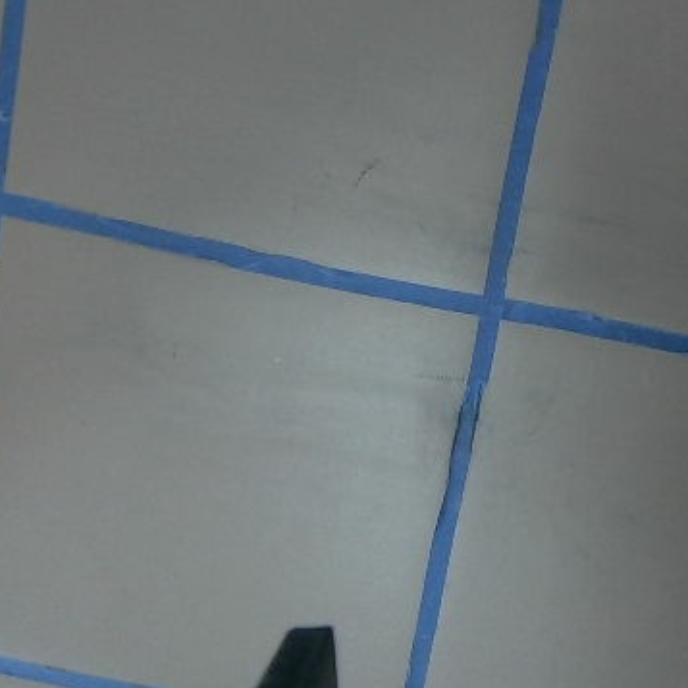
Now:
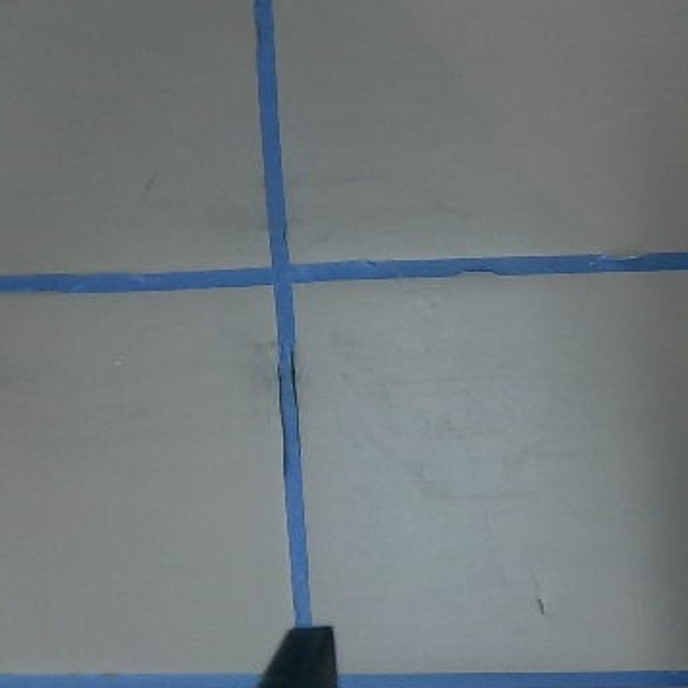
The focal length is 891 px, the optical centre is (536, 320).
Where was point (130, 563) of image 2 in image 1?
[234, 580]
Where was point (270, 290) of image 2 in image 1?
[475, 320]
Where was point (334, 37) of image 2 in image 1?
[624, 58]
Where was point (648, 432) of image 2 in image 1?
out of view
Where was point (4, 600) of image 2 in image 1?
[78, 589]
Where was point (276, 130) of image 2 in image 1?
[529, 145]
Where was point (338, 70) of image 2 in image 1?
[618, 96]
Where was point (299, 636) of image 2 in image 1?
on the gripper
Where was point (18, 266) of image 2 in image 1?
[187, 225]
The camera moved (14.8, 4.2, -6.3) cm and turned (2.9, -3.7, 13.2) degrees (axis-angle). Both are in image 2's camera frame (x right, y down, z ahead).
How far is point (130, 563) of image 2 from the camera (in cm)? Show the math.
Match in image 1: (234, 580)
Lens distortion: small
Corrected for the turn = (234, 580) rotated by (-2.9, 3.7, -13.2) degrees = (364, 680)
Parallax in x = 364 - 130 = 234 px
Pixels from centre = 364 - 536 = -172 px
Depth = (focal length * move right - pixels from centre * move ahead) / parallax = (891 * 14.8 - (-172) * (-6.3)) / 234 = (13186.8 - 1083.6) / 234 = 12103.2 / 234 = 51.7 cm
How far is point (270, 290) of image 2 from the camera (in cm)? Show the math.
Match in image 1: (475, 320)
Lens distortion: small
Corrected for the turn = (475, 320) rotated by (-2.9, 3.7, -13.2) degrees = (539, 372)
Parallax in x = 539 - 270 = 269 px
Pixels from centre = 539 - 536 = 3 px
Depth = (focal length * move right - pixels from centre * move ahead) / parallax = (891 * 14.8 - 3 * (-6.3)) / 269 = (13186.8 - (-18.9)) / 269 = 13205.7 / 269 = 49.1 cm
